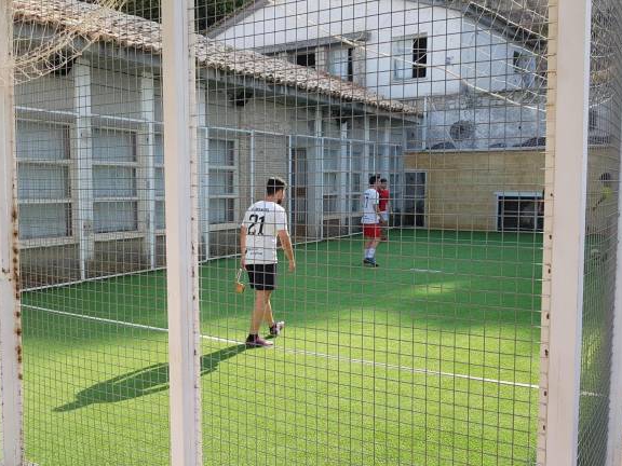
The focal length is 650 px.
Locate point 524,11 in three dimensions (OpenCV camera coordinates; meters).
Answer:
(0.77, -0.80, 2.32)

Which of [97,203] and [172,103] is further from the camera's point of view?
[97,203]

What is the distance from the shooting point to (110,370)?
17.4 feet

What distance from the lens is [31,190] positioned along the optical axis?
306 inches

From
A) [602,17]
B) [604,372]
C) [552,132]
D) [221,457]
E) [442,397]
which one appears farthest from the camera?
[442,397]

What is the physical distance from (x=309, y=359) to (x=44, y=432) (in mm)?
2254

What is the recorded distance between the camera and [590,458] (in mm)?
2527

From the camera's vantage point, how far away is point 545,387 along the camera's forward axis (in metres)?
1.83

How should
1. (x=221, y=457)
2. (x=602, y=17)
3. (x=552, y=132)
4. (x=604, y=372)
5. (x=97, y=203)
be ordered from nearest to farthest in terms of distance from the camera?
1. (x=552, y=132)
2. (x=602, y=17)
3. (x=604, y=372)
4. (x=221, y=457)
5. (x=97, y=203)

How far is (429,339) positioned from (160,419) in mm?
2927

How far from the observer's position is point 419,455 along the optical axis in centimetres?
364

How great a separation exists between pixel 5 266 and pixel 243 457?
5.23 ft

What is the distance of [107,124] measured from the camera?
904cm

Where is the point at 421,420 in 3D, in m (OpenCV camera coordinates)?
(0.72, 1.22, 4.19)

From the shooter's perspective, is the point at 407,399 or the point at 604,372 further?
the point at 407,399

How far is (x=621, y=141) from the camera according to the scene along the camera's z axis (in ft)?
10.1

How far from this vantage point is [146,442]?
373 cm

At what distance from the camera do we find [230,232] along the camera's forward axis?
1120cm

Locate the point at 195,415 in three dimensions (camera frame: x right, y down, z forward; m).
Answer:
(-0.44, 0.70, 2.48)

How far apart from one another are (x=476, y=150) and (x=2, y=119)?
2240 mm

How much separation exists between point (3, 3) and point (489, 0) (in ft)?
7.50

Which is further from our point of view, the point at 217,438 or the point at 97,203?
the point at 97,203

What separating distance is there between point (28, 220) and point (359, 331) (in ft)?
15.0
